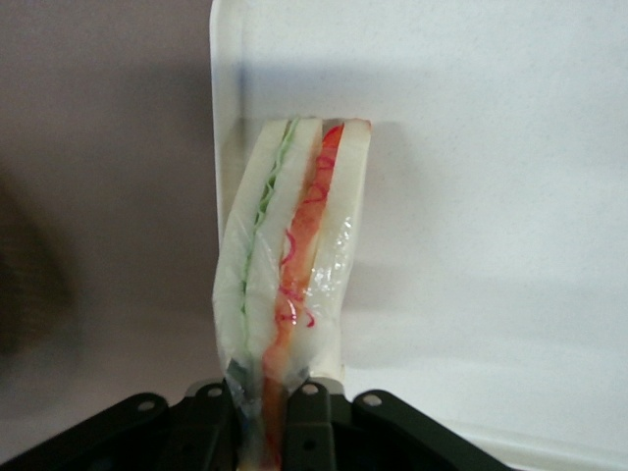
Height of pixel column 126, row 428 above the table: 13.5 cm
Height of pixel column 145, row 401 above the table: 12.4 cm
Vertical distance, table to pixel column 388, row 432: 12.4 cm
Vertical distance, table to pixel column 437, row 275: 0.0 cm
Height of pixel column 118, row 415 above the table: 13.1 cm
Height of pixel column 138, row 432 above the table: 13.4 cm
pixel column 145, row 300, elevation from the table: 0.0 cm
